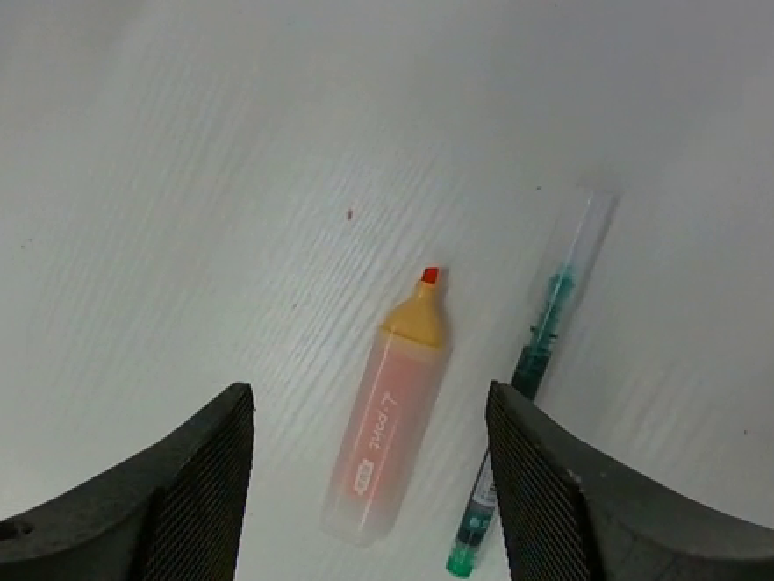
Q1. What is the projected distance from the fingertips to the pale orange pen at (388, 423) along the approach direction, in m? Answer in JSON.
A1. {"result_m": 0.044}

